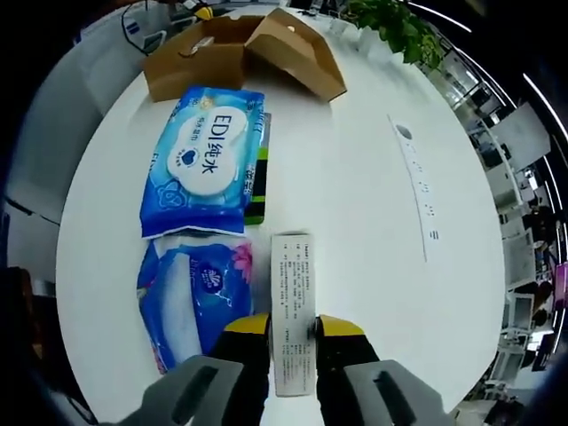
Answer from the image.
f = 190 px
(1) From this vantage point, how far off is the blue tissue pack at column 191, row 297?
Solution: The camera depth at the blue tissue pack at column 191, row 297 is 9.8 centimetres.
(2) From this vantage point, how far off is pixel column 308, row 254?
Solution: The camera depth at pixel column 308, row 254 is 12.4 centimetres.
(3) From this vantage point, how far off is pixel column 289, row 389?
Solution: The camera depth at pixel column 289, row 389 is 8.0 centimetres.
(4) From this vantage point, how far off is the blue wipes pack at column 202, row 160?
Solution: The camera depth at the blue wipes pack at column 202, row 160 is 15.1 centimetres.
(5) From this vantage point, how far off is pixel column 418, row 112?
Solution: The camera depth at pixel column 418, row 112 is 36.2 centimetres.
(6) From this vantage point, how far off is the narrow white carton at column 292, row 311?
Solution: The camera depth at the narrow white carton at column 292, row 311 is 10.6 centimetres.
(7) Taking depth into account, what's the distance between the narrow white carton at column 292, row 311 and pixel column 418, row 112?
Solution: Straight-line distance, the narrow white carton at column 292, row 311 to pixel column 418, row 112: 57.3 centimetres.
